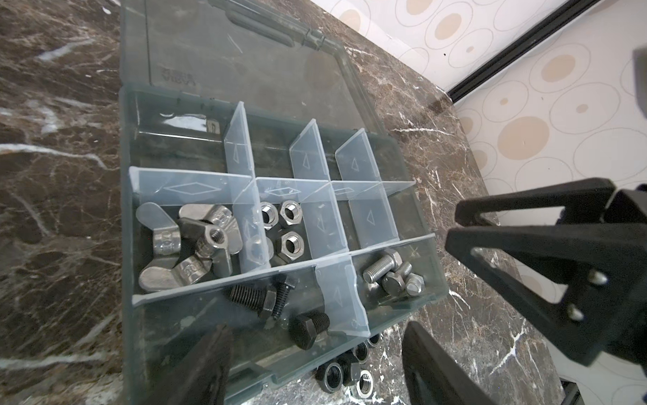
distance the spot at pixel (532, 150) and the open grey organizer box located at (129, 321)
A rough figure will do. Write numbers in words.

Eighty-one centimetres

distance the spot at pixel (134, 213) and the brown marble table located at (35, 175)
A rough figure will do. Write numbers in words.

Six centimetres

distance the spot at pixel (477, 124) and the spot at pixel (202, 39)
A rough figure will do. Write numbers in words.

Seventy-four centimetres

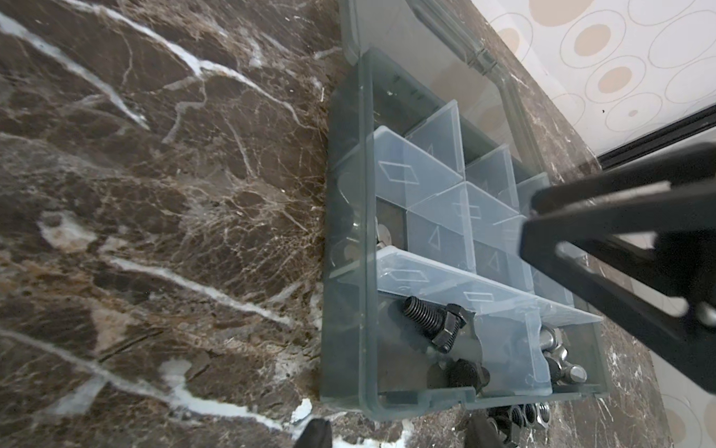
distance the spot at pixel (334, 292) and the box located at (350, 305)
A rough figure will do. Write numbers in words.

Two centimetres

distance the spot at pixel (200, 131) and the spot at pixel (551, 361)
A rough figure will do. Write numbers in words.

Thirty-two centimetres

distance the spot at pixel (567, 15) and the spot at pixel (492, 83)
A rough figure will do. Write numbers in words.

Twenty-five centimetres

